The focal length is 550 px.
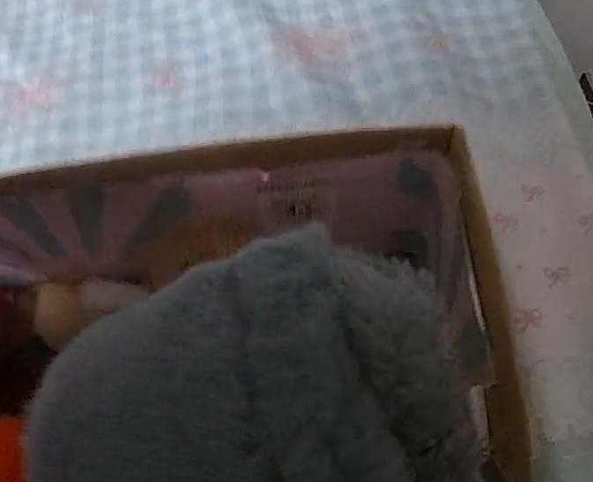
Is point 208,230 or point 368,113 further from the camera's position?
point 368,113

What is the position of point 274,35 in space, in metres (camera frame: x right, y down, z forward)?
(-0.013, -0.127, 0.321)

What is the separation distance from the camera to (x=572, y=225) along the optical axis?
25.3cm

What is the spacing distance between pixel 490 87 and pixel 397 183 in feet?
0.475

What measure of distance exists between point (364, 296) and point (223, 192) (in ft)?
0.400

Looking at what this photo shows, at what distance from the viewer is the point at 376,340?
0.076 metres

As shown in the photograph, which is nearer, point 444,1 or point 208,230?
point 208,230

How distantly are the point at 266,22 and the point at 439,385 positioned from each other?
0.980 feet

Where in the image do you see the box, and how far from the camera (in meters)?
[488,282], 0.153 meters

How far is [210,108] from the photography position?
12.09 inches

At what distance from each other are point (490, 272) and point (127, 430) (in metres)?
0.116

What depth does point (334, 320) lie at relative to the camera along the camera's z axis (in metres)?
0.077

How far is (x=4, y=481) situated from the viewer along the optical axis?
0.564ft

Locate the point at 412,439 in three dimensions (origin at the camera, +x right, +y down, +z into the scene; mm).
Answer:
(17, 28, 72)

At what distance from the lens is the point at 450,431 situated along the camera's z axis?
2.90 inches

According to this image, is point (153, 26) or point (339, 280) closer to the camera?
point (339, 280)

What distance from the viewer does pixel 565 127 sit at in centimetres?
28.1

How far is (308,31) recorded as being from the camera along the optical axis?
1.049 ft
